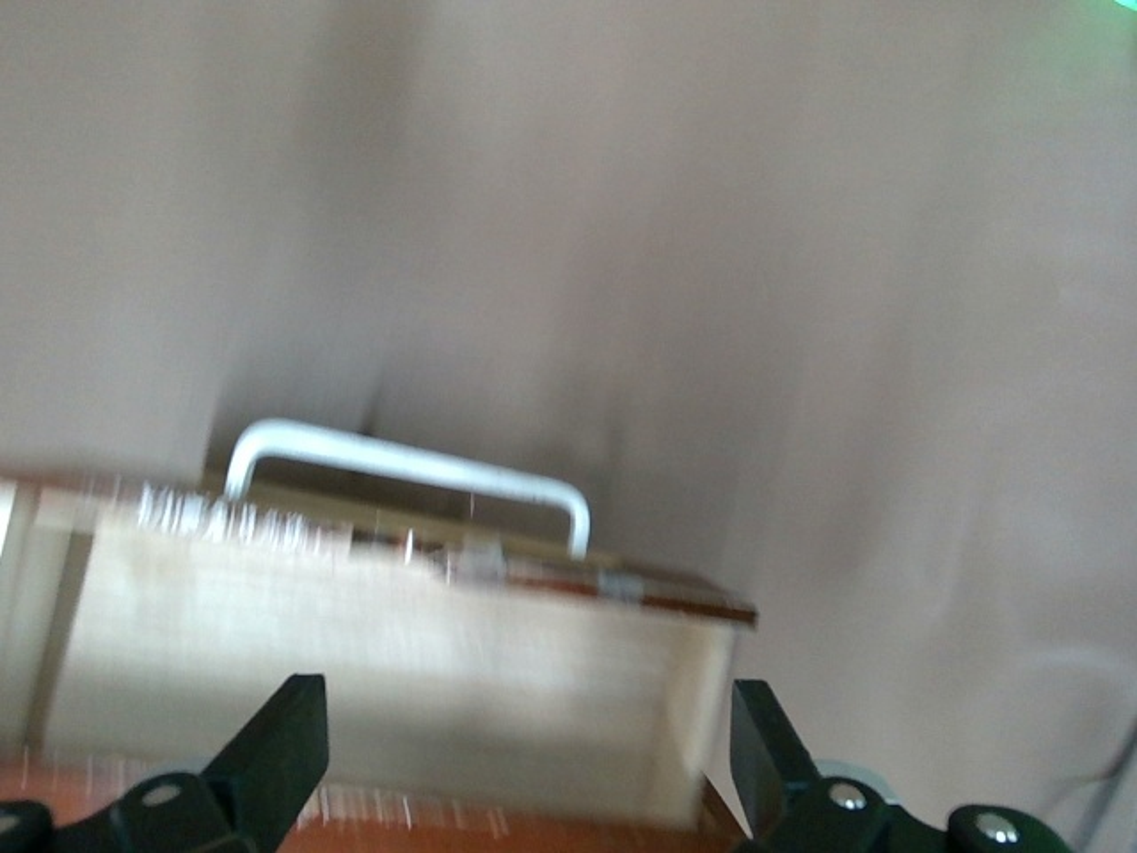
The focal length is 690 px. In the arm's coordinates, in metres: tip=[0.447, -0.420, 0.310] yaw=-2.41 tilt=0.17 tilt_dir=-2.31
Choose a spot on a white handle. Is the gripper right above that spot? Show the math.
White handle: pixel (281, 439)
Where the gripper would land: (496, 556)
Error right in the picture ≈ -0.121 m
Error up in the picture ≈ 0.044 m
Picture right, in the arm's axes = (cos(yaw), sin(yaw)) = (cos(-2.41), sin(-2.41)) = (-0.744, -0.668)
Picture up, in the arm's axes = (-sin(yaw), cos(yaw)) = (0.668, -0.744)
Move = error right * picture right + error up * picture up = -0.121 * (-0.744, -0.668) + 0.044 * (0.668, -0.744) = (0.119, 0.048) m
Goal = tip + move = (0.447, -0.420) + (0.119, 0.048) = (0.566, -0.372) m
Distance to move = sqrt(0.119^2 + 0.048^2) = 0.128 m
Lined up (within 0.02 m)? 0.128 >= 0.02, so no
